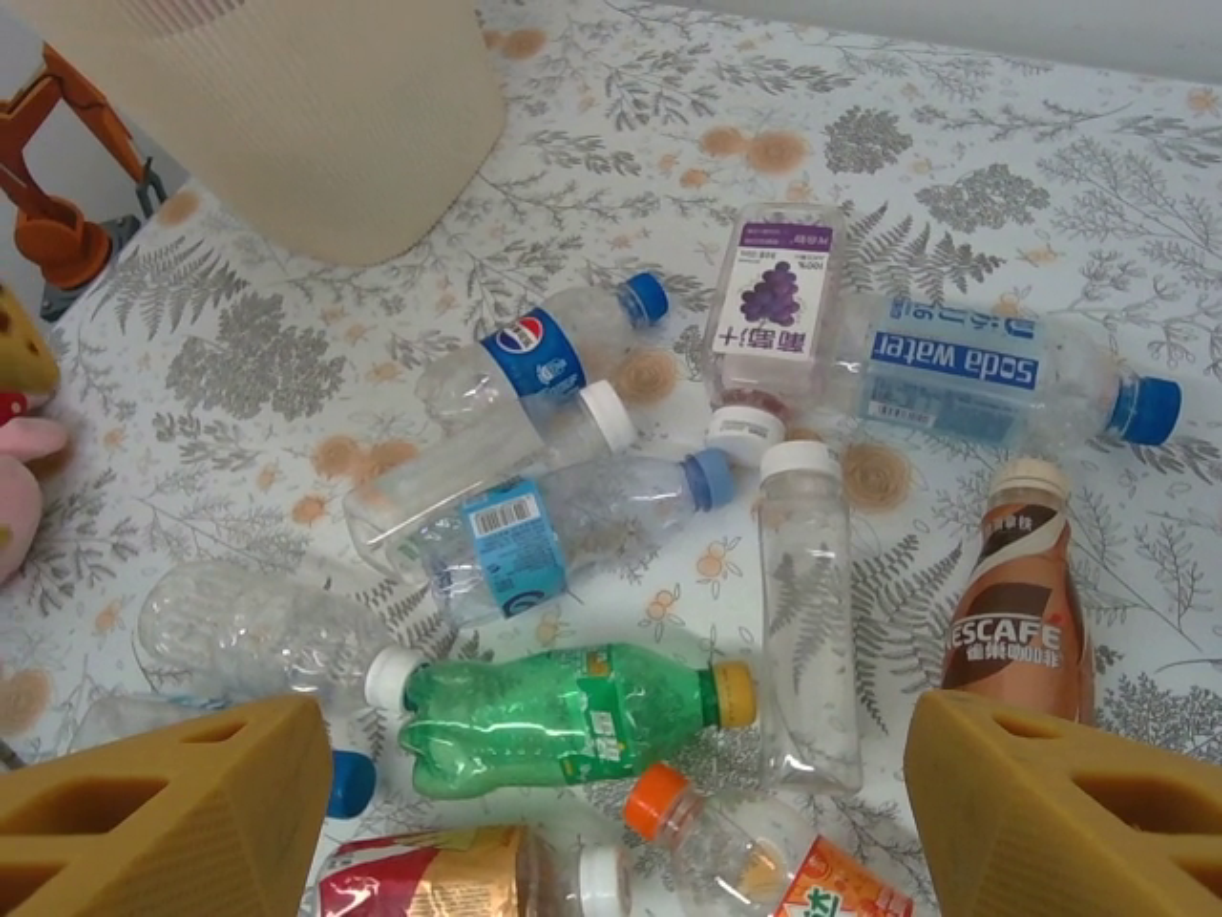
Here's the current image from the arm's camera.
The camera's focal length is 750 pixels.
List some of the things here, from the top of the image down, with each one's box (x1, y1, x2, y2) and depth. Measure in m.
white plastic bin: [4, 0, 504, 266], 0.462 m
clear plastic bottle: [703, 204, 846, 468], 0.413 m
soda water bottle: [416, 273, 668, 432], 0.434 m
clear plastic bottle: [823, 294, 1182, 458], 0.349 m
clear plastic bottle: [344, 382, 638, 585], 0.414 m
clear plastic bottle: [758, 441, 863, 795], 0.302 m
soda water bottle: [401, 449, 733, 627], 0.356 m
brown coffee bottle: [941, 458, 1094, 724], 0.303 m
clear plastic bottle: [137, 562, 422, 714], 0.381 m
green plastic bottle: [399, 644, 756, 799], 0.328 m
soda water bottle: [67, 693, 376, 820], 0.388 m
clear plastic bottle: [67, 693, 231, 755], 0.387 m
soda water bottle: [624, 764, 913, 917], 0.306 m
clear plastic bottle: [315, 825, 632, 917], 0.308 m

